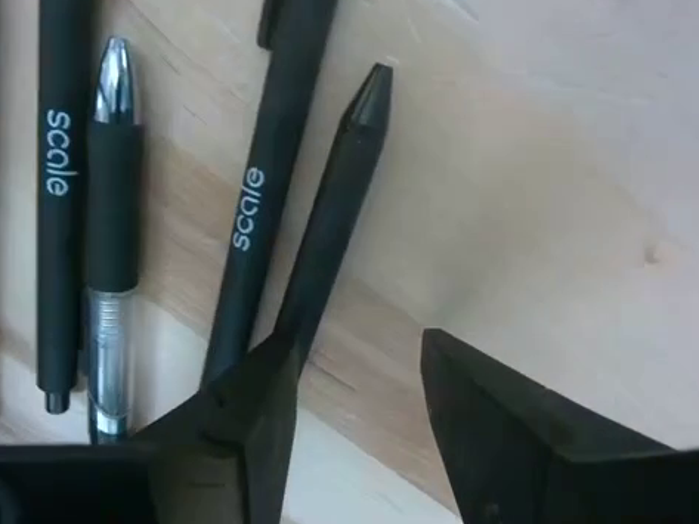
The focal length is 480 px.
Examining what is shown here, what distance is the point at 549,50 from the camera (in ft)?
0.297

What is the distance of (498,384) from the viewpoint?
0.256 ft

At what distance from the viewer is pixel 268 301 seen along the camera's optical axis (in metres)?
0.111

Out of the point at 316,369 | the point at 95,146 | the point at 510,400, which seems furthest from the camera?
the point at 316,369

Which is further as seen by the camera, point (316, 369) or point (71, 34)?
point (316, 369)

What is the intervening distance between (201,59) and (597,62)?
0.074 metres

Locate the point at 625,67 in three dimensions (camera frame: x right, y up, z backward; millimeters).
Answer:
(50, 36, -91)

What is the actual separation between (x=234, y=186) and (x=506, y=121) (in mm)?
56

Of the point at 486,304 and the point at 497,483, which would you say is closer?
the point at 497,483

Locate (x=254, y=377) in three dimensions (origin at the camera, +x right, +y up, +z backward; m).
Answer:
(-0.016, -0.019, -0.077)

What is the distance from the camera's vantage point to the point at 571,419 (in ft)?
0.218

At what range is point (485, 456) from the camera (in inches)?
3.00

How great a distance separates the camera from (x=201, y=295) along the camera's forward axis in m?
0.112

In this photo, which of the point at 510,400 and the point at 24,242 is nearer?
the point at 510,400

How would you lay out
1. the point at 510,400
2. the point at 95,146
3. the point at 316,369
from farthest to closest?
the point at 316,369, the point at 95,146, the point at 510,400

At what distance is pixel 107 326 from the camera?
11.1 cm

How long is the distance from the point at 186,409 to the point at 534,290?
3.06 inches

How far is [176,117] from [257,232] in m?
0.029

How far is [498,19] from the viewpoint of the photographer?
0.089m

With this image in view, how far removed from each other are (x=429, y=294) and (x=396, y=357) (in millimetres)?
18

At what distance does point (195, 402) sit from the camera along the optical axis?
68 mm

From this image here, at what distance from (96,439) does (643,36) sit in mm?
153

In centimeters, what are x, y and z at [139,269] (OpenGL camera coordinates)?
(-4.9, -0.2, -11.0)
